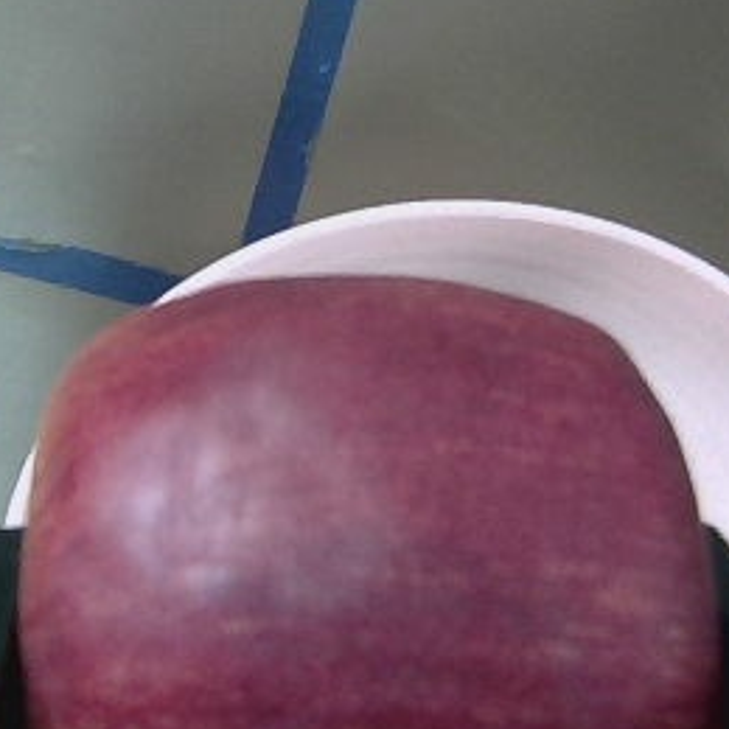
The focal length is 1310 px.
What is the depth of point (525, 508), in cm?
12.1
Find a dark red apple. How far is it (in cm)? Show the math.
Position in the image: (371, 598)
Edges: (21, 612), (713, 612)
Apparent span = 713 − 21 = 692 px
True span ≈ 6.6 cm
Distance = focal length × true span ÷ apparent span = 1310 × 6.6 ÷ 692 = 12.5 cm
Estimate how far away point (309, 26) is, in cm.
27.6
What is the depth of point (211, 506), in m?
0.119
